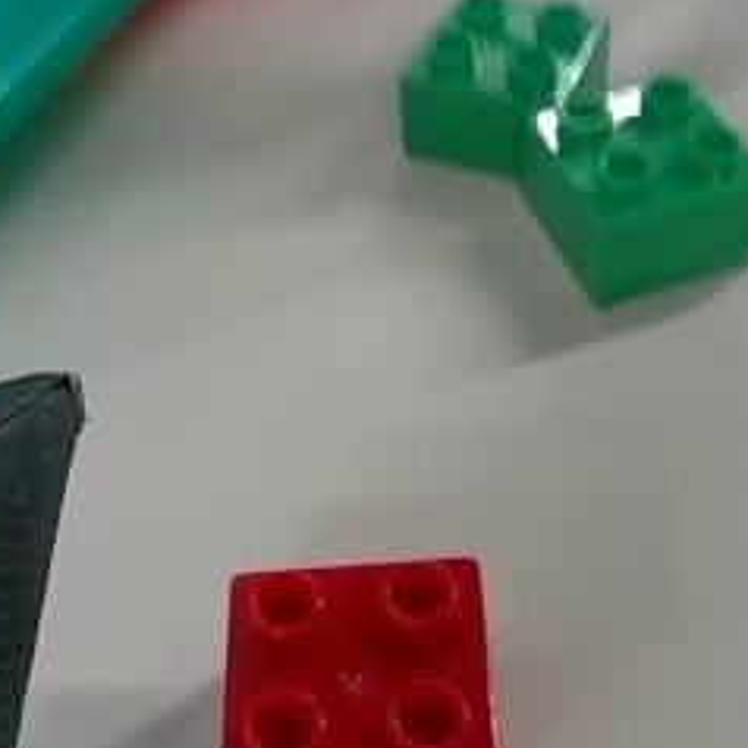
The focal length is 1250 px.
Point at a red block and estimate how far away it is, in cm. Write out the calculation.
Location: (366, 711)
Opposite edges: (223, 726), (496, 710)
Apparent span = sqrt((496 - 223)**2 + (726 - 710)**2) = 273 px
True span ~ 3.2 cm
Distance from the camera = focal length * true span / apparent span = 1250 * 3.2 / 273 = 14.7 cm
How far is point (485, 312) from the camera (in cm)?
21.7
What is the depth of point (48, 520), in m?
0.095
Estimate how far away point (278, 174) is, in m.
0.247
